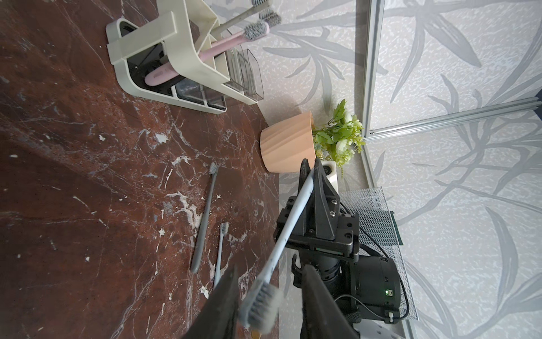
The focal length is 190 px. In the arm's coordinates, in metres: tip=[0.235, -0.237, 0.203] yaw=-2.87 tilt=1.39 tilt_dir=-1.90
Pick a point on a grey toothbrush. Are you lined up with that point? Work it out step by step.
Grey toothbrush: pixel (213, 168)
Spot straight below the gripper: (38, 275)
Offset right in the image ≈ 0.182 m
Offset up in the image ≈ 0.175 m
Image right, in the arm's axes = (cos(yaw), sin(yaw)) = (cos(-2.87), sin(-2.87)) = (-0.963, -0.268)
Image up, in the arm's axes = (-sin(yaw), cos(yaw)) = (0.268, -0.963)
Move = offset right · image right + offset up · image up = 0.182 · (-0.963, -0.268) + 0.175 · (0.268, -0.963) = (-0.128, -0.217) m
New position = tip + move = (0.235, -0.237) + (-0.128, -0.217) = (0.107, -0.454) m
Length of the move = √((-0.128)² + (-0.217)²) = 0.252 m
Lined up (within 0.02 m)? 0.252 ≥ 0.02, so no
